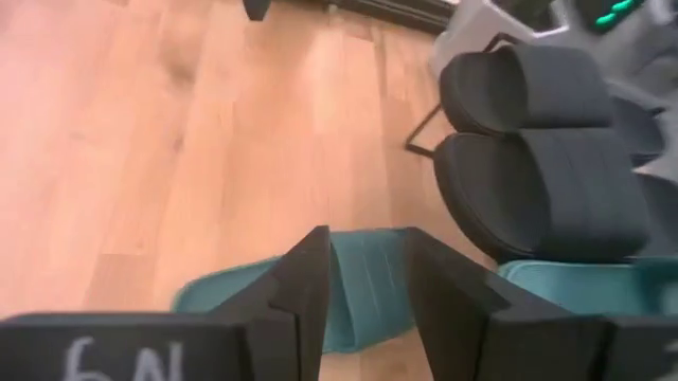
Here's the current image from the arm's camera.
> Where in the image do you see a slide, and how far from the camera (in centimeters)?
(360, 286), 29.0 cm
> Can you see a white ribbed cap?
No
> From this vantage point, how far off is the spot at (156, 309)?
28.9 cm
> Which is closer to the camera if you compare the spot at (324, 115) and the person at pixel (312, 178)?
I can't tell, because I don't see any person.
